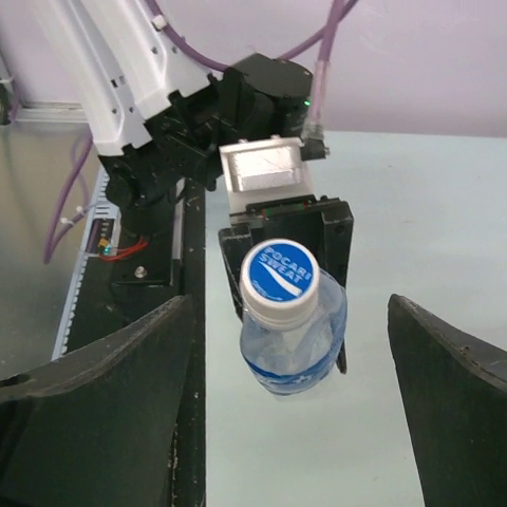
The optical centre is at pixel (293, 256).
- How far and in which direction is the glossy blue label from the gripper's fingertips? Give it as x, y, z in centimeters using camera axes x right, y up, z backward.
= [-0.3, 1.0, -0.1]
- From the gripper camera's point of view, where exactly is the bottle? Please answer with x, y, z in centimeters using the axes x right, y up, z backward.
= [0.0, -2.8, -16.2]
